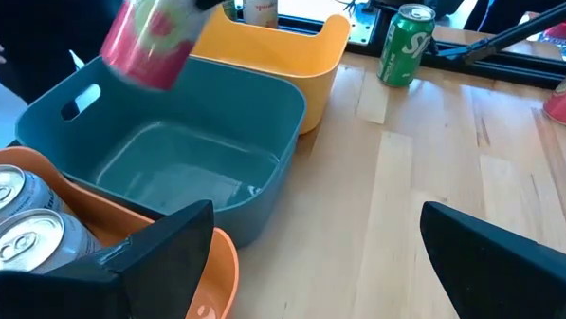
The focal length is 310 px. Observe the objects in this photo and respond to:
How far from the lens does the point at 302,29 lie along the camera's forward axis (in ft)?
2.16

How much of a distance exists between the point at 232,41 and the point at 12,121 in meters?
1.75

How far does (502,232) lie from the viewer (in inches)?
3.15

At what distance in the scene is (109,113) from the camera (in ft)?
1.38

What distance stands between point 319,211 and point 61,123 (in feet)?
1.07

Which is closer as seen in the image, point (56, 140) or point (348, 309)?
point (348, 309)

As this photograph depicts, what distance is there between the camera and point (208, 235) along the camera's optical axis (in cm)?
10.2

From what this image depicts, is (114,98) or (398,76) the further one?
(398,76)

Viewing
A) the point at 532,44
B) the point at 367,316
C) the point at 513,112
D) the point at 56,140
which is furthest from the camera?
the point at 532,44

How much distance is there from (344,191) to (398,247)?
0.308 feet

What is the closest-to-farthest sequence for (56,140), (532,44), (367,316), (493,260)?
(493,260) < (367,316) < (56,140) < (532,44)

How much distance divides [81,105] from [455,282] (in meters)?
0.45

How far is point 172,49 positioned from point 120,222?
0.591 ft

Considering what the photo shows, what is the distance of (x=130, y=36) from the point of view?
248mm

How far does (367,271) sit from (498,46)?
0.48 metres

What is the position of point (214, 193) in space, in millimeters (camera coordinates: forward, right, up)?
(396, -88, -44)

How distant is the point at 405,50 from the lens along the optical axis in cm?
49.3

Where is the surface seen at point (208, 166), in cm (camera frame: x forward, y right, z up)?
(42.3, -10.3, -1.0)

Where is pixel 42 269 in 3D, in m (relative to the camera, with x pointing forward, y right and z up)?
(0.212, -0.170, -0.078)

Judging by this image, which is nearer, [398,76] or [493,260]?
[493,260]

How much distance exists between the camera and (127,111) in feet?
1.47

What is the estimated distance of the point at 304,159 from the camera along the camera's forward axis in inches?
17.13

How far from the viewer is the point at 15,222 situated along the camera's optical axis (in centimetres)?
23.2
